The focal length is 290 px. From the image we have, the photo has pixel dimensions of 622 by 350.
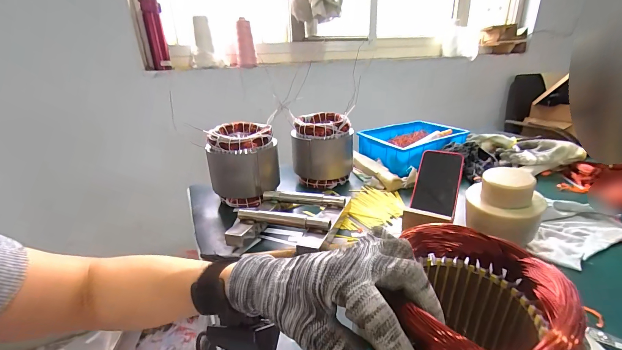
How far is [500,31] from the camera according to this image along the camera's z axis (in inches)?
62.89

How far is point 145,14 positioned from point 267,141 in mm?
687

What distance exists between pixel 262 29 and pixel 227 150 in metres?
0.853

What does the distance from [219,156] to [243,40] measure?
25.09 inches

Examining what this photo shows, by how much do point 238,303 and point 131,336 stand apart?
30.04 inches

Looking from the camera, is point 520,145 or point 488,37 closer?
point 520,145

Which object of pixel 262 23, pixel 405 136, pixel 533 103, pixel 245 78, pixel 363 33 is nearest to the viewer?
pixel 405 136

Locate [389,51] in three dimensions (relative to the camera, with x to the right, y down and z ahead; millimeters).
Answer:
(367, -578, 1385)

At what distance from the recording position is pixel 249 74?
1.050 metres

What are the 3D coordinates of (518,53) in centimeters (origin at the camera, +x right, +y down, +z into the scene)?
(117.4, -68.3, 164.2)

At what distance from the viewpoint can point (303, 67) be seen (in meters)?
1.202

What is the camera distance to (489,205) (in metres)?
0.472

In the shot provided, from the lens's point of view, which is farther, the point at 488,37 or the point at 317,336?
the point at 488,37

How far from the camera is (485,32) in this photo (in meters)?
1.583

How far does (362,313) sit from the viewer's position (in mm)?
168

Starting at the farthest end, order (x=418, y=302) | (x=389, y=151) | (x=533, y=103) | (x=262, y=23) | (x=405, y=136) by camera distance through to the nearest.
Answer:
(x=533, y=103) → (x=262, y=23) → (x=405, y=136) → (x=389, y=151) → (x=418, y=302)

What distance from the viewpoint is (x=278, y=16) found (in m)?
1.151

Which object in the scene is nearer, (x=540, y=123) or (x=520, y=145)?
(x=520, y=145)

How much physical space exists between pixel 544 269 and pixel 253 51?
108.7 centimetres

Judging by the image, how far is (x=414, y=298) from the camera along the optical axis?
0.179m

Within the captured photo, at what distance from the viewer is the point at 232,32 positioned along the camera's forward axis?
1.076 meters

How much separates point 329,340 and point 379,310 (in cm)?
4.2

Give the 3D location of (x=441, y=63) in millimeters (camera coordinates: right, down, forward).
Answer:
(644, -549, 1442)
